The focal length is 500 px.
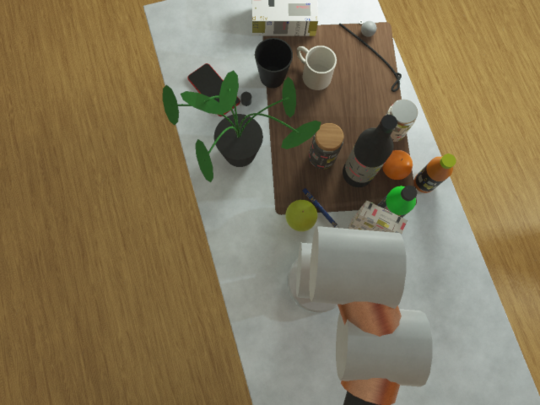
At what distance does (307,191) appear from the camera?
1.200 meters

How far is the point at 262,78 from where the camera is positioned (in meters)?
1.237

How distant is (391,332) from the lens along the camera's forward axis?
681 millimetres

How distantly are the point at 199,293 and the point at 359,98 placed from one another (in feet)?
2.977

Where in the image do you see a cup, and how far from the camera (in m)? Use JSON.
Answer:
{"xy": [272, 60], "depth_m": 1.270}

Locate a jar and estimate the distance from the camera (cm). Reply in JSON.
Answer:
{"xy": [326, 146], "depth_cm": 109.9}

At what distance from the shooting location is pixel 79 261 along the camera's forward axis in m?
1.798

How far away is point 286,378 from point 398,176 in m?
0.525

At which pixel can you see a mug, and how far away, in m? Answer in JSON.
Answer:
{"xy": [319, 63], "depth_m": 1.291}

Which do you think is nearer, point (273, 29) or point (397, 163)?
point (397, 163)

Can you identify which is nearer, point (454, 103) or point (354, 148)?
point (354, 148)

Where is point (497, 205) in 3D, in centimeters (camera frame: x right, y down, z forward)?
(85.5, 1.1, 189.2)

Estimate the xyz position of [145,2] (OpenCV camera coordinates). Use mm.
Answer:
(-514, -828, 2078)

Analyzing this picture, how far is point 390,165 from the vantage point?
1.174 m

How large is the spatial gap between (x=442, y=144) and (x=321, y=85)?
878 millimetres

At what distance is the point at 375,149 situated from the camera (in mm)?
1012

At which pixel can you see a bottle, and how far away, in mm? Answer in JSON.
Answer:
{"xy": [369, 153], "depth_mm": 1024}

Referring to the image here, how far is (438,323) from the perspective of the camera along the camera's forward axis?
1.140m

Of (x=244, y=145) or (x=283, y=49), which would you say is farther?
(x=283, y=49)

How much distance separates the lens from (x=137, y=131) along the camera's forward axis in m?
1.931

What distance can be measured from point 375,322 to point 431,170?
538mm
